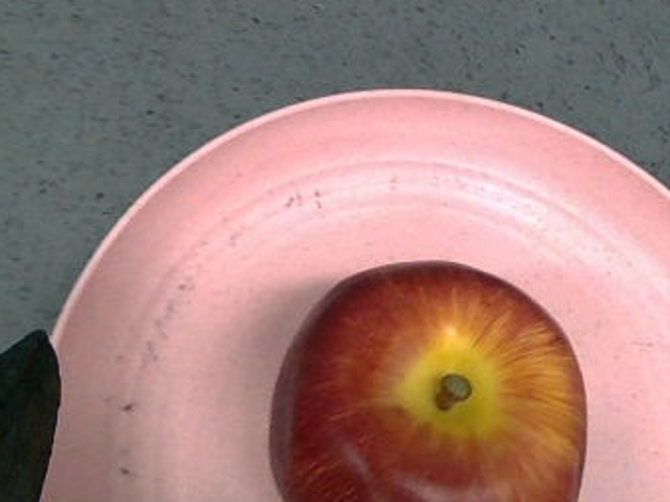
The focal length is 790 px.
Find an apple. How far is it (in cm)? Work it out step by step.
Position in the image: (431, 411)
Opposite edges: (270, 429), (585, 429)
Size in the image = 585 - 270 = 315 px
Physical size: about 7.1 cm
Distance from the camera = focal length * physical size / size in the image = 790 * 7.1 / 315 = 17.8 cm
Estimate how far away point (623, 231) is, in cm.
26.4
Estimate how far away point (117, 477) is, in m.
0.22
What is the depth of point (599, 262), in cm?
26.4
